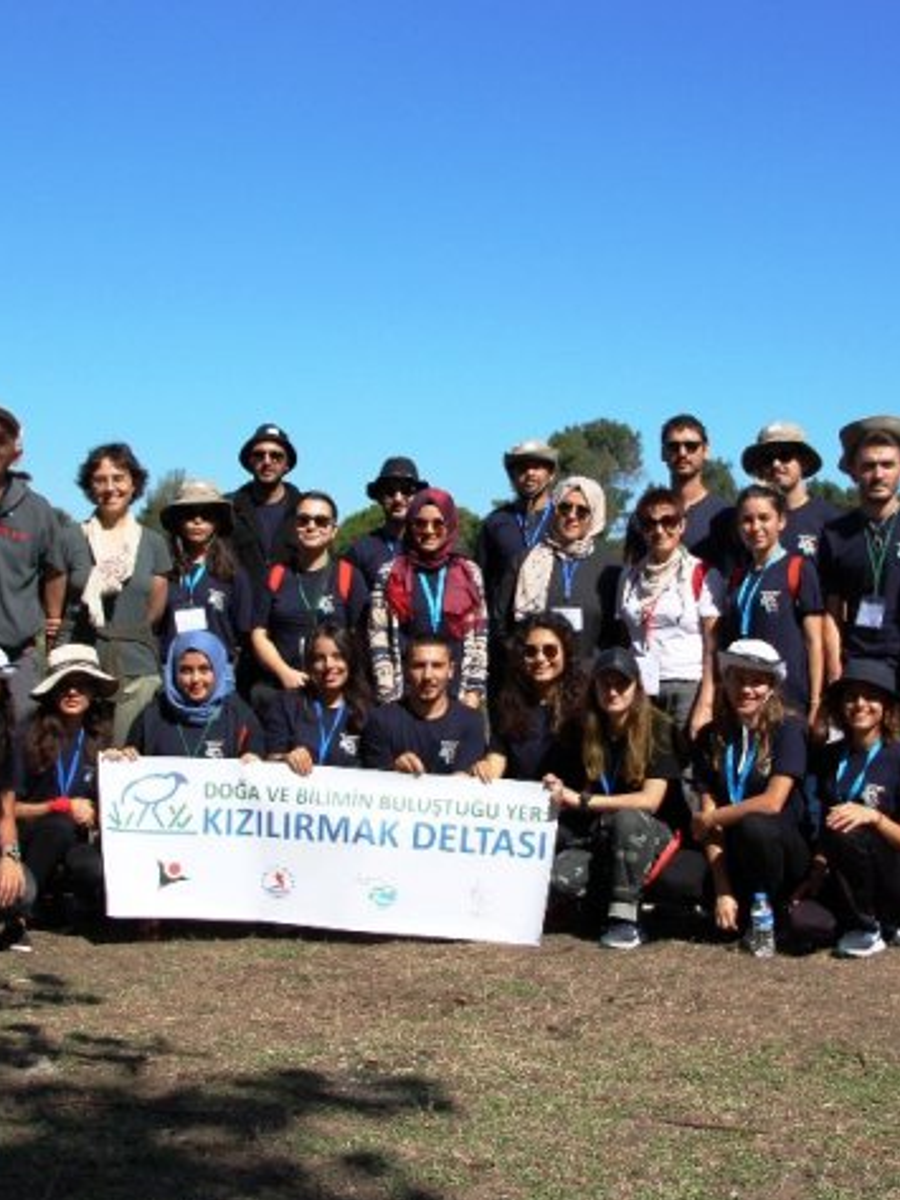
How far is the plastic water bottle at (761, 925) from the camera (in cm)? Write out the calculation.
Opposite edges: (760, 892), (760, 958)
Real size: about 28.9 cm
Apparent size = 958 - 892 = 66 px
Focal length: about 1640 px
Depth = focal length * real size / apparent size = 1640 * 28.9 / 66 = 718.1 cm
